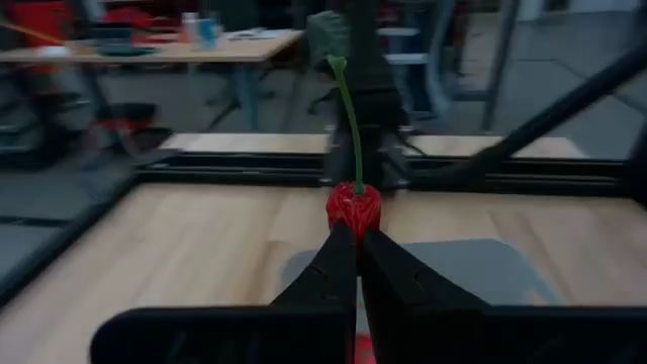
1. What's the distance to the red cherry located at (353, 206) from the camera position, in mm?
About 110 millimeters
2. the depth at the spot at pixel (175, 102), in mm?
About 3160 millimeters
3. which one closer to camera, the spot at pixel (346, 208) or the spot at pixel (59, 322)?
The spot at pixel (346, 208)
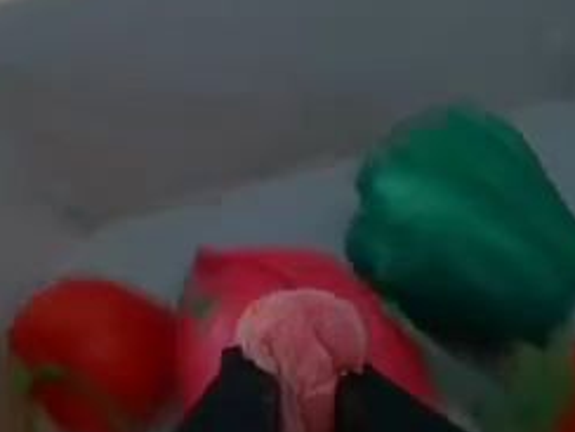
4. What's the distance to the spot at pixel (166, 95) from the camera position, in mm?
About 205 millimeters
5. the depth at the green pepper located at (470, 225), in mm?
About 157 millimeters
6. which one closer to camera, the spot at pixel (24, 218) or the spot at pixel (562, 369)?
The spot at pixel (562, 369)
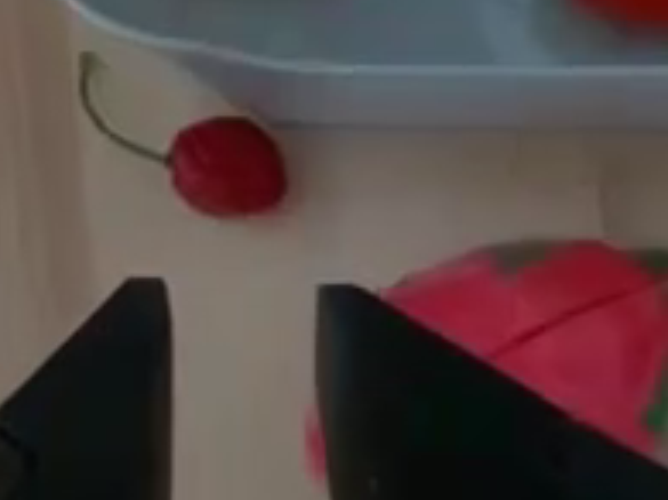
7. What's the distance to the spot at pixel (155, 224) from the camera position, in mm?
About 250 millimeters
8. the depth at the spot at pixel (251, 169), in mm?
About 238 millimeters
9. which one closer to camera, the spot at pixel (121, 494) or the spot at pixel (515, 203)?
The spot at pixel (121, 494)
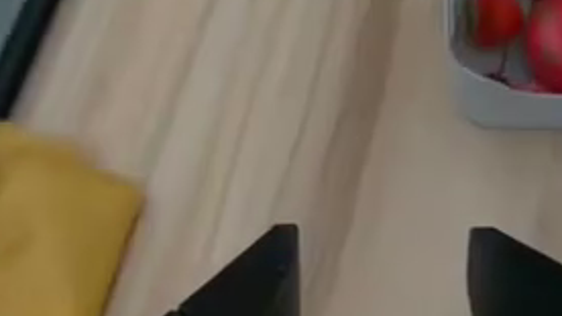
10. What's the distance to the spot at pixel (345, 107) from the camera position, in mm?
About 448 millimeters
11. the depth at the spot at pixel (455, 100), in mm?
About 420 millimeters
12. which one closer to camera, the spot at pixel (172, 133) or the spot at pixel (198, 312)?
The spot at pixel (198, 312)
